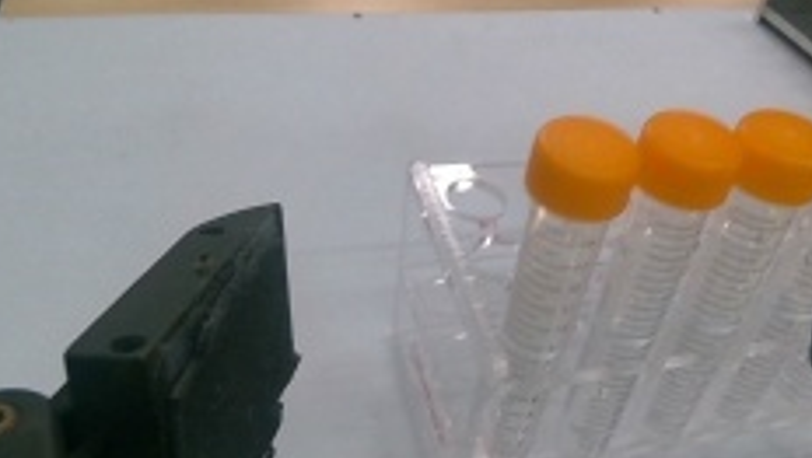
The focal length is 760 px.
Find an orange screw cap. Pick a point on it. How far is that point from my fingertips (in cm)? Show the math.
Where the fingertips would meet: pixel (543, 254), depth ≈ 11.2 cm
Orange screw cap: pixel (586, 159), depth ≈ 14.1 cm
Ahead = object depth − fingertip depth = 14.1 − 11.2 = 2.9 cm
Right of the fingertips ≈ 1.1 cm
Down from the fingertips ≈ -1.7 cm
Straight-line distance = √(ahead² + right² + down²) = √(2.9² + 1.1² + (-1.7)²) = 3.5 cm
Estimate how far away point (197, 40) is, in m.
0.396
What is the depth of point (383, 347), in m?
0.258
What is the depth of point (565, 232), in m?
0.147
